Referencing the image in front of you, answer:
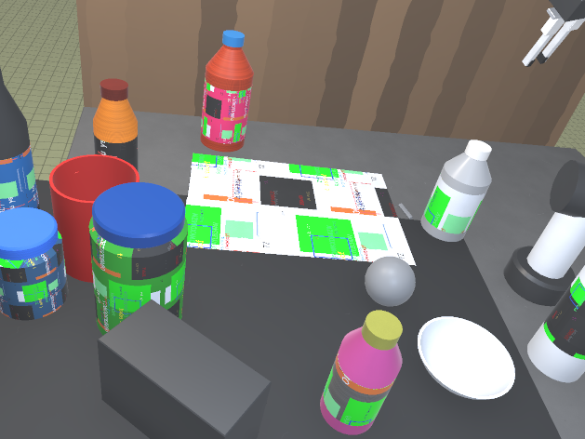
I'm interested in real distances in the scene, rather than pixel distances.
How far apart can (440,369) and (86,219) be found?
384mm

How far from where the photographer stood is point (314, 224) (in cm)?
69.3

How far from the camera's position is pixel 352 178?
802 millimetres

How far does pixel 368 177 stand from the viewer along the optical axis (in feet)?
2.666

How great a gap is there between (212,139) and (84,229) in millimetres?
322

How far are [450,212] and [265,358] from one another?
13.03 inches

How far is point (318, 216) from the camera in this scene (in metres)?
0.709

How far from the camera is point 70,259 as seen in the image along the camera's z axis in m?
0.531

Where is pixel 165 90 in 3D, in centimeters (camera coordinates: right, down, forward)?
(-22.1, -22.4, 89.9)

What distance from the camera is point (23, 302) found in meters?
0.474

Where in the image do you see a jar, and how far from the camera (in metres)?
(137, 251), 0.417 metres

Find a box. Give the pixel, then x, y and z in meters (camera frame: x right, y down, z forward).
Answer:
(179, 381), at (-0.083, 0.119, 0.380)

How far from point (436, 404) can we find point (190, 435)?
24.9 cm

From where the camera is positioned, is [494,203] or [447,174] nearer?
[447,174]

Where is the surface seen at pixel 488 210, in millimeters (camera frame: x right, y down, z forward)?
(304, -14, 800)

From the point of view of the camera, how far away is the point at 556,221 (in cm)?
60.8

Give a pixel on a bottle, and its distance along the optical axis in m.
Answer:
(458, 193), 0.671 m

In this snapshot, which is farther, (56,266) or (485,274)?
(485,274)

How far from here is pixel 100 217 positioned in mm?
416

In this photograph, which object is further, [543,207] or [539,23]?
[539,23]
